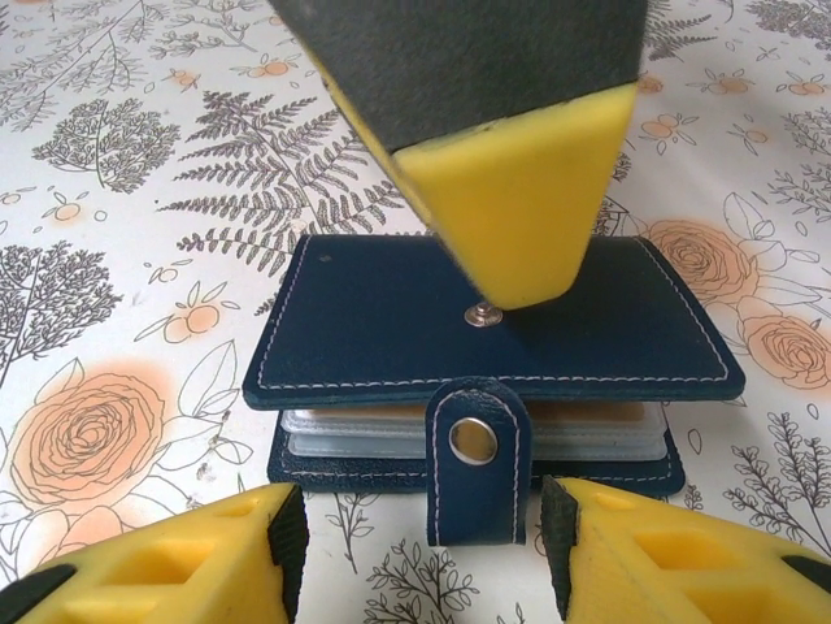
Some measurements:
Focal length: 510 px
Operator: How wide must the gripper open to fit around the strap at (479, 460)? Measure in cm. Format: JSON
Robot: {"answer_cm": 2.0}
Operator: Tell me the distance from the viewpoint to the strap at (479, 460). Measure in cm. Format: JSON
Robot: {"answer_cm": 9.9}
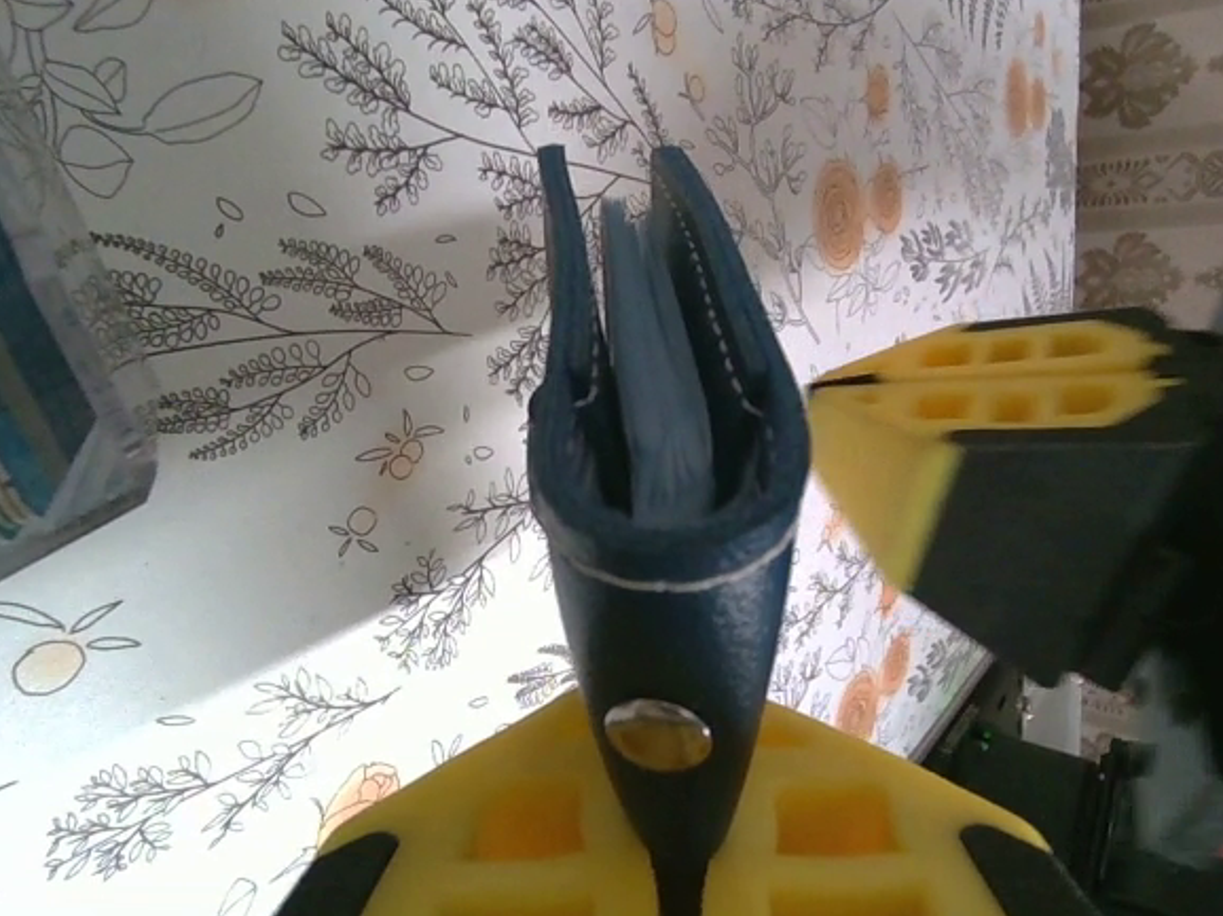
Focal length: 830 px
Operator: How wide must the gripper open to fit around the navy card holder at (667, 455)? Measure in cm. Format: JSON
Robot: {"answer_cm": 1.5}
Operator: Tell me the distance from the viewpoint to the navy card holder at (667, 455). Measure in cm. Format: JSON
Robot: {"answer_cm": 6.0}
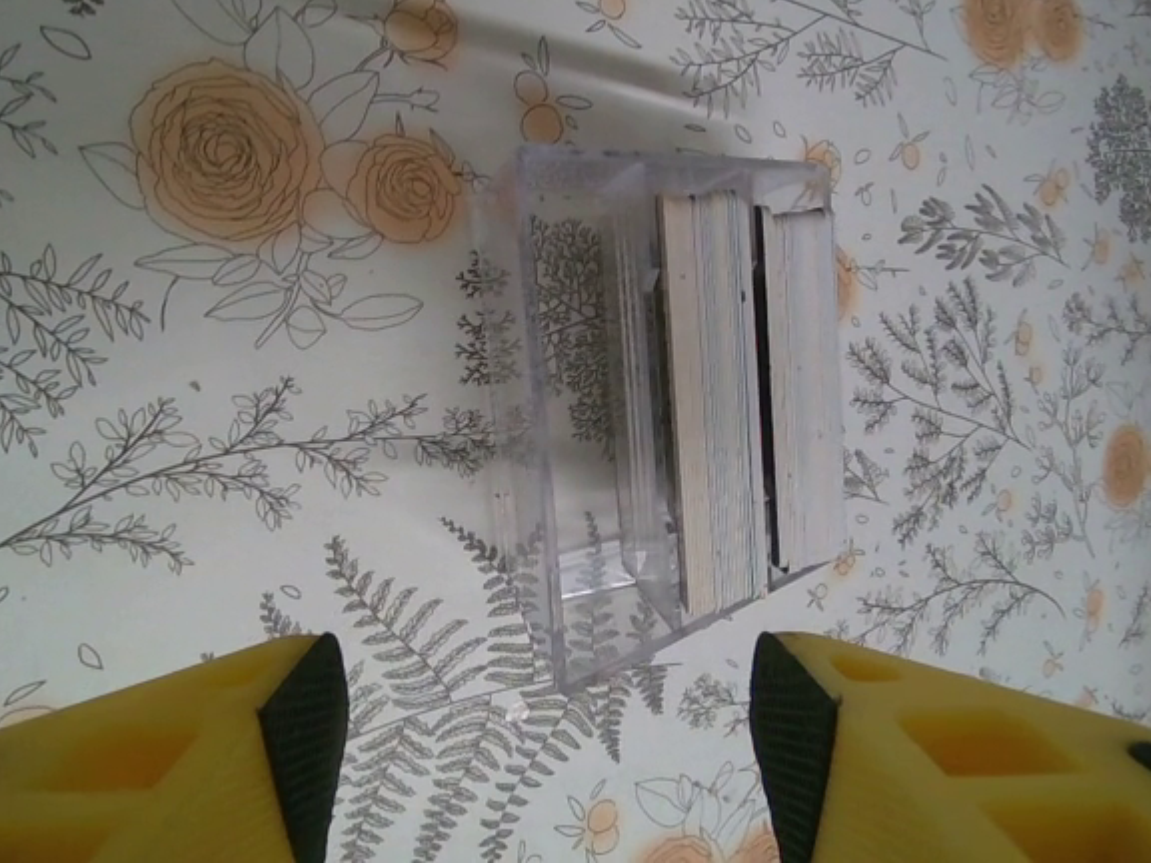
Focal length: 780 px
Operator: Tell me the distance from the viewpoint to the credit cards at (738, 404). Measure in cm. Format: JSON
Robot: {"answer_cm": 15.8}
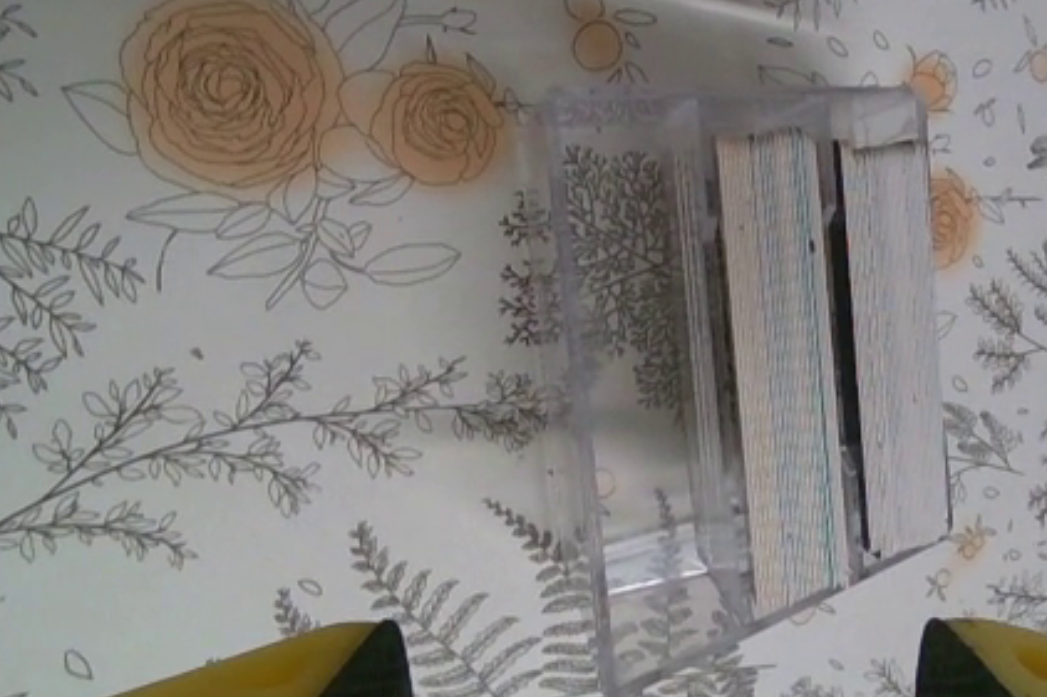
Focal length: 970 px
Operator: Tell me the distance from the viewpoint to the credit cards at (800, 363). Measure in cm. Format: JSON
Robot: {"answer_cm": 17.3}
